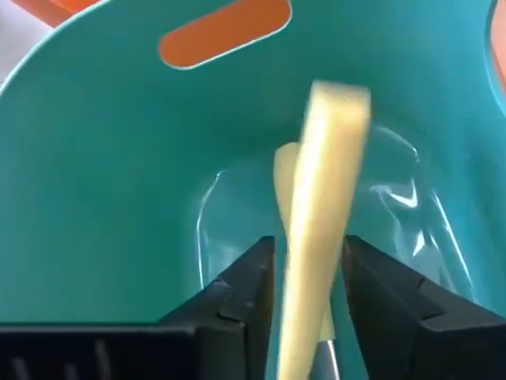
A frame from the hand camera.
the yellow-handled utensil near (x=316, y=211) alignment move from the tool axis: Right by 0 mm, up by 16 mm
